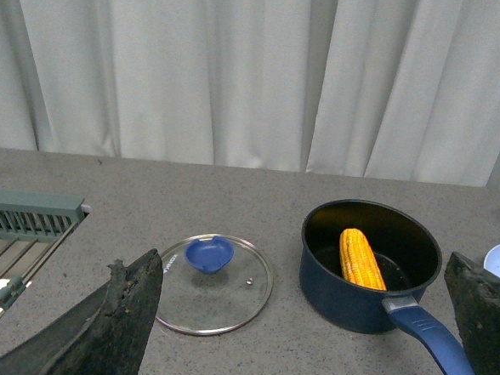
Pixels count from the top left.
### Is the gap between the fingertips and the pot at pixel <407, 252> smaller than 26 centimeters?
Nope.

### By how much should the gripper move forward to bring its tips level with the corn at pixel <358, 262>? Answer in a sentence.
Along where the gripper points, the separation between its tips and the corn at pixel <358, 262> is 25.0 centimeters.

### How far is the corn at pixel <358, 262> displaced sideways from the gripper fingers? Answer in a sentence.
The arm's lateral step to align the jaws with the corn at pixel <358, 262> is 10.1 centimeters right.

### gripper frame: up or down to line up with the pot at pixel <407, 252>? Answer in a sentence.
To aim directly at the pot at pixel <407, 252>, the end effector must shift, in its own frame, down.

